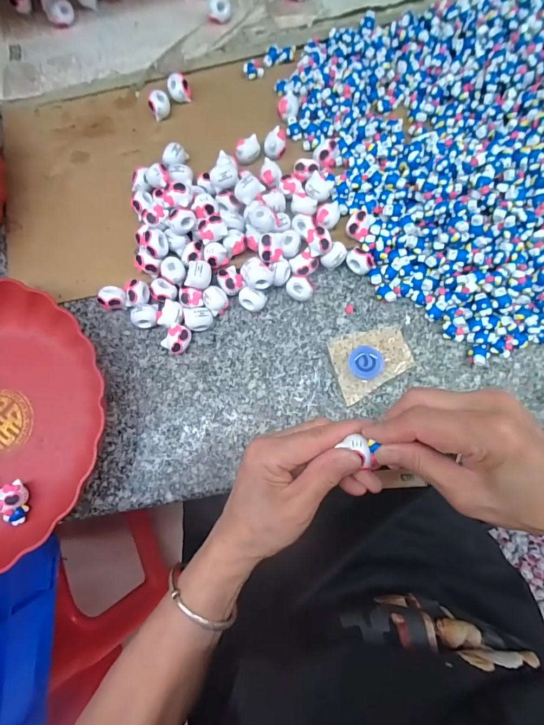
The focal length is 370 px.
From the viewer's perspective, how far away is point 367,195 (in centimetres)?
36.7

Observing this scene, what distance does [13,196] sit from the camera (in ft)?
1.276

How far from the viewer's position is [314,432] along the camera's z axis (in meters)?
0.257

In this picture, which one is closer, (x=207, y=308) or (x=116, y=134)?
(x=207, y=308)

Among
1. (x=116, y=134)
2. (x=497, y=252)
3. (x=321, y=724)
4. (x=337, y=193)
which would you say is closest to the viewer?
(x=321, y=724)

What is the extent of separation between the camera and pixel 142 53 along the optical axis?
0.412 metres

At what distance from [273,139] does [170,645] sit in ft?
1.441

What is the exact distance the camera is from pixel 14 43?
425mm

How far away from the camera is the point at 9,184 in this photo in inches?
15.44

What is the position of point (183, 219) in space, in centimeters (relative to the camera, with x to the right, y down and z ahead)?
(-8.1, -13.1, 34.3)

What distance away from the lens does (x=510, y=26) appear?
1.208 feet

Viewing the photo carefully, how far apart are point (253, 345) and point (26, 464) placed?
0.766 ft

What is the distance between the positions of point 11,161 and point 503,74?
50.9 cm

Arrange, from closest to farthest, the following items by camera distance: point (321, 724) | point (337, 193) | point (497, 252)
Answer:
point (321, 724) → point (497, 252) → point (337, 193)

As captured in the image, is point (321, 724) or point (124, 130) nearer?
point (321, 724)

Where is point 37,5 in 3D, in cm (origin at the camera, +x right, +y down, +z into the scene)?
(-26.7, -40.6, 42.6)

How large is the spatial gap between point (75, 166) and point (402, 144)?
347 mm

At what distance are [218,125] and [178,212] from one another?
0.149m

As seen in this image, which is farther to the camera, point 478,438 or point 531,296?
point 531,296

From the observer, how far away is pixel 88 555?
1011mm

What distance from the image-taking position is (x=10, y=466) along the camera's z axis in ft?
1.114

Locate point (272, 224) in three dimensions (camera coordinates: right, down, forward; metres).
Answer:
(0.000, -0.126, 0.342)

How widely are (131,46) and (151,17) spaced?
0.049 m
